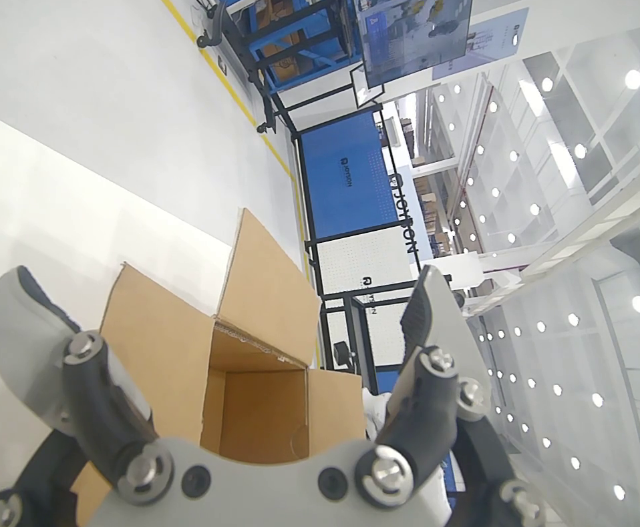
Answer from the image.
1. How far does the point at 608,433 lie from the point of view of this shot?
I'd estimate 429.8 cm.
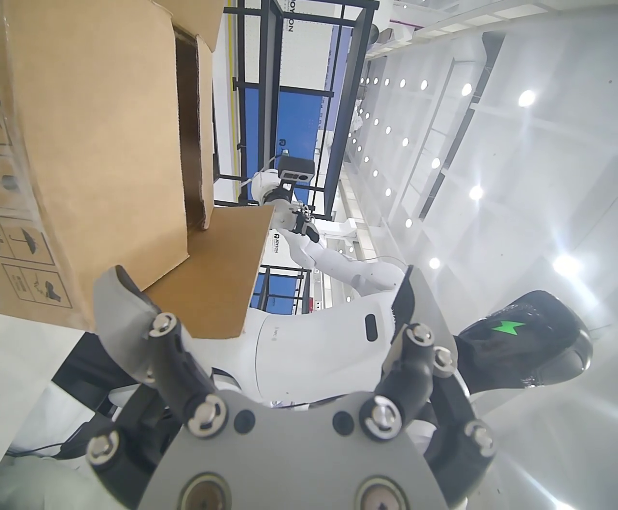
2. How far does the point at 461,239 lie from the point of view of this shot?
I'd estimate 397.2 cm.
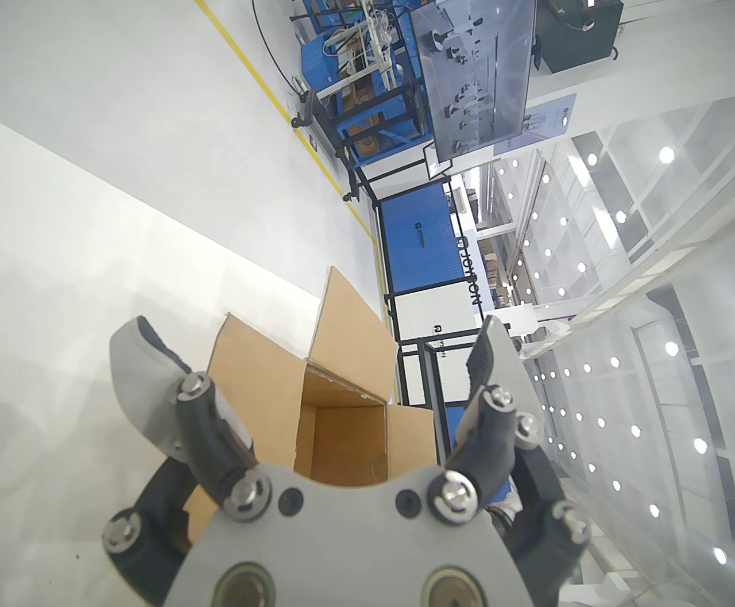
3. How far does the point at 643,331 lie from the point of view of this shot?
I'd estimate 365.3 cm.
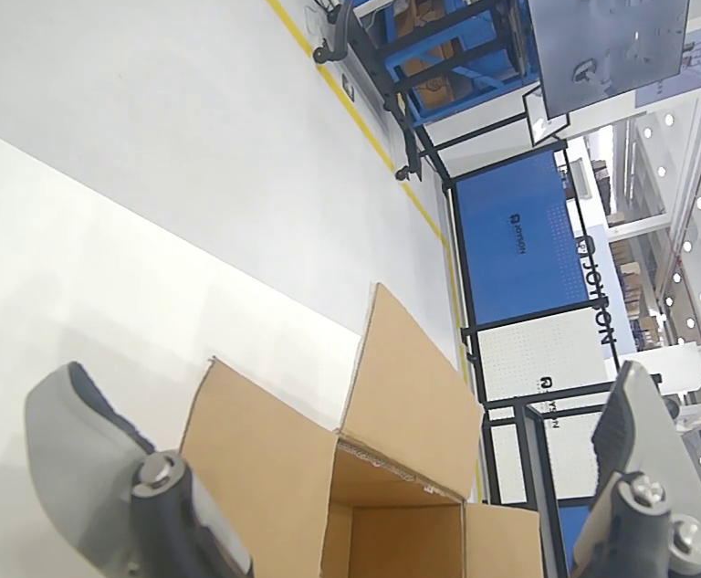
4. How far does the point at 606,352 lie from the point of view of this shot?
I'd estimate 287.0 cm.
